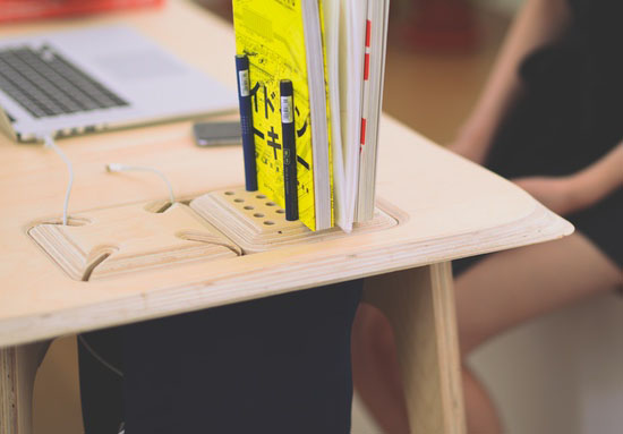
When you look at this picture and think about how far things are from the camera, which would you say is nearer, the black smartphone at pixel x=218, y=134 or the blue pen at pixel x=289, y=150?
blue pen
How far back from the lens is the laptop trackpad at pixel x=139, y=65 in cm?
196
In this picture, how far from the camera is the perforated wood panel at pixel x=267, y=220 in cm?
142
Tell me if the point at x=621, y=347 is nearer to the camera than 300 centimeters.
Yes.
Can you tell how far the point at x=478, y=121 is from the camera in cm?
219
